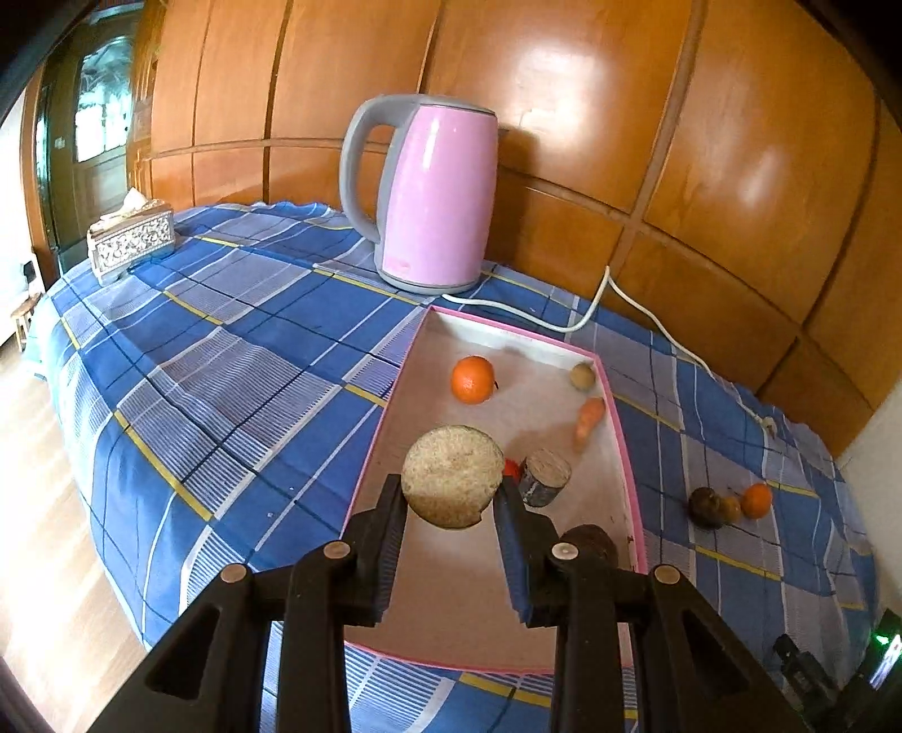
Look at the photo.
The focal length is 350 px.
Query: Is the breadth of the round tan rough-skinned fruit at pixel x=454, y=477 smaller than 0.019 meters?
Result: no
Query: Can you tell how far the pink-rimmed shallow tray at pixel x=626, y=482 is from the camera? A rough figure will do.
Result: 23 centimeters
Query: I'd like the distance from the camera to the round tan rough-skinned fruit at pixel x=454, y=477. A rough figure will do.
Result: 10 centimeters
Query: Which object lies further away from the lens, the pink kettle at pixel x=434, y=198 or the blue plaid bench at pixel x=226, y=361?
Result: the pink kettle
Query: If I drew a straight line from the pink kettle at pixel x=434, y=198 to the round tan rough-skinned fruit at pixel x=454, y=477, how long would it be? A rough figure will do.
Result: 34 centimeters
